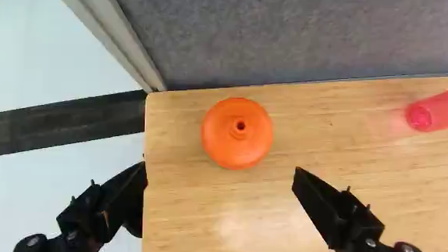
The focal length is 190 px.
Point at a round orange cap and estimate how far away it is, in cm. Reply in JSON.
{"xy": [236, 132], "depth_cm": 15.6}
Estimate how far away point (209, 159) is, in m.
0.362
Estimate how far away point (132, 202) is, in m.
0.154
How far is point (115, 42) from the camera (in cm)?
24.3
